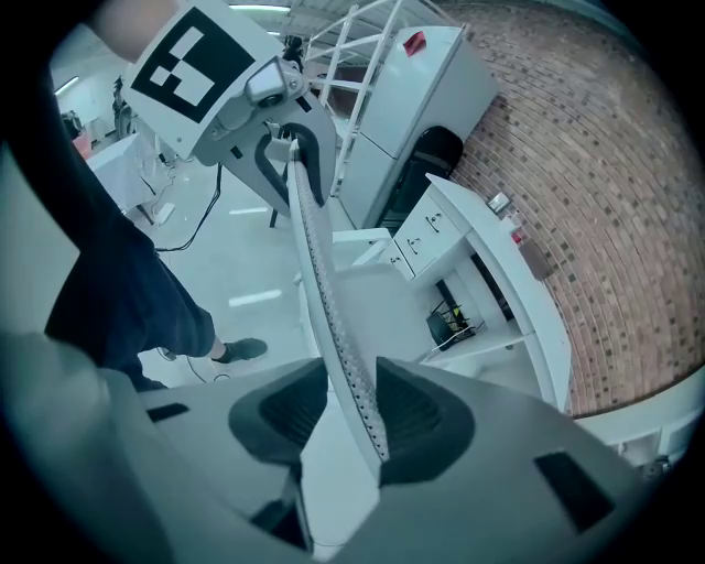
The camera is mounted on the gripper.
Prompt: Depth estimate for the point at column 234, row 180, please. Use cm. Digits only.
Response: 126.4

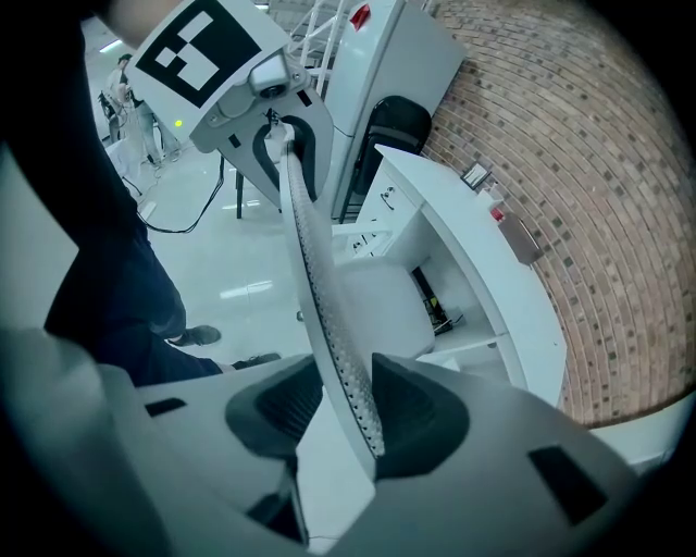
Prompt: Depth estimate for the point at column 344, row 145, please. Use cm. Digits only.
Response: 78.9

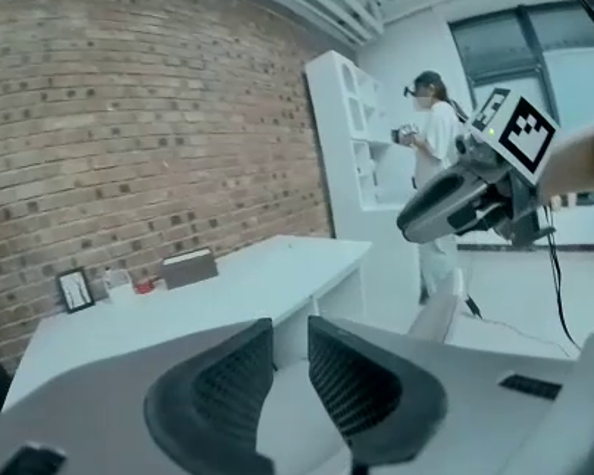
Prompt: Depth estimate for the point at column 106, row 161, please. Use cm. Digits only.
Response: 64.8

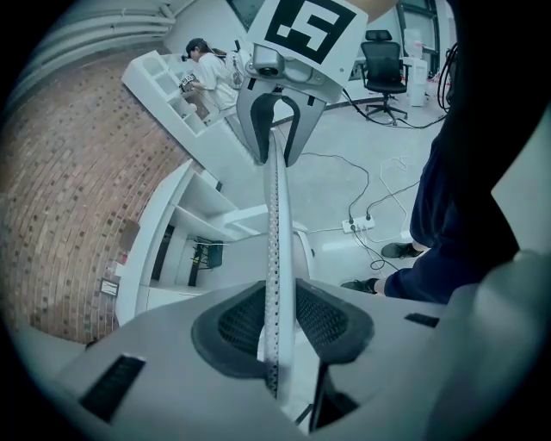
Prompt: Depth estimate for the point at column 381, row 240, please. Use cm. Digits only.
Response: 71.6

